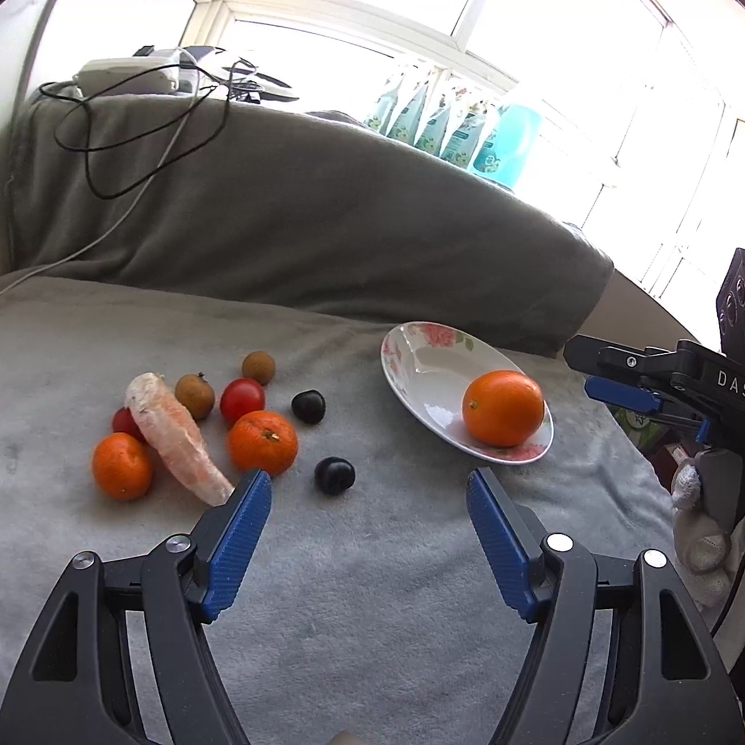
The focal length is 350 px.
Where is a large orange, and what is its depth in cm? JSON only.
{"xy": [503, 408], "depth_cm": 25.6}
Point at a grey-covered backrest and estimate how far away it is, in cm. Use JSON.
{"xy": [289, 207], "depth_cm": 31.4}
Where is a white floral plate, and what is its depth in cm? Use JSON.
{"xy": [420, 367], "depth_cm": 33.7}
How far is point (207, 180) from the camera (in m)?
0.273
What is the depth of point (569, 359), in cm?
16.1
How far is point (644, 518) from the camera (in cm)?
27.9
